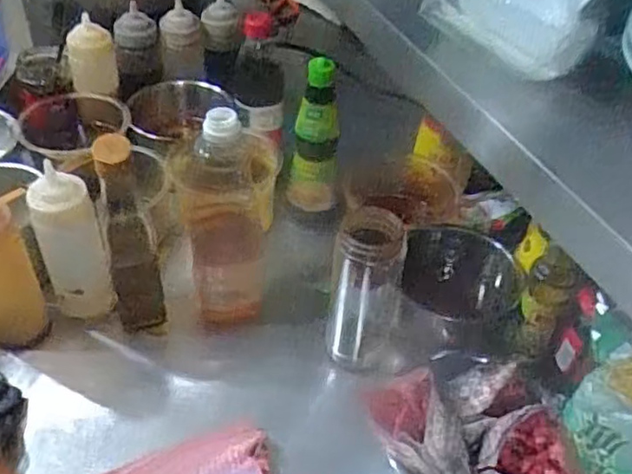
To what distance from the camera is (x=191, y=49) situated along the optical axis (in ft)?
3.095

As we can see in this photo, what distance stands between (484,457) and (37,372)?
0.451 meters

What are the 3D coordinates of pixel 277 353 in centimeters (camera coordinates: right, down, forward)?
(-4.2, 12.7, 71.0)

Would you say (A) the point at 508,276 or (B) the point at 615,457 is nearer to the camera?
(B) the point at 615,457

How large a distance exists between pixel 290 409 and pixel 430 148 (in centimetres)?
36.4

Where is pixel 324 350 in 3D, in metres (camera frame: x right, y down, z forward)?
(0.009, 0.121, 0.694)

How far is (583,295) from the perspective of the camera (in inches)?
23.46

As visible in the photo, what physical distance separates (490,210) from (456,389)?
0.299m

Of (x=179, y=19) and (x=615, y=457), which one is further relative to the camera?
(x=179, y=19)

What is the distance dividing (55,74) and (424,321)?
0.613 m

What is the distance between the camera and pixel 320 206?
2.740 ft

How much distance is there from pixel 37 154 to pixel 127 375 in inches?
12.37

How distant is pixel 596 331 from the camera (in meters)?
0.577

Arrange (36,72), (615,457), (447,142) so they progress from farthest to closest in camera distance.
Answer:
(36,72)
(447,142)
(615,457)

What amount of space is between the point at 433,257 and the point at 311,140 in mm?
200

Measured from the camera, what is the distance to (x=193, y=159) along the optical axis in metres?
0.812

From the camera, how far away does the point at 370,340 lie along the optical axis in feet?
2.218

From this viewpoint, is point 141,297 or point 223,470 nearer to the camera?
point 223,470

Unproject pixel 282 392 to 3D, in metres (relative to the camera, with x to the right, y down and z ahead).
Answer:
(-0.036, 0.165, 0.692)

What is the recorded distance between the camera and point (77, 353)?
2.248 feet

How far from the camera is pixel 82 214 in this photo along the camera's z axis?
61.3cm

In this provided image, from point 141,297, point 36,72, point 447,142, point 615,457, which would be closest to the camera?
point 615,457

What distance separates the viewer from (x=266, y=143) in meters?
0.836
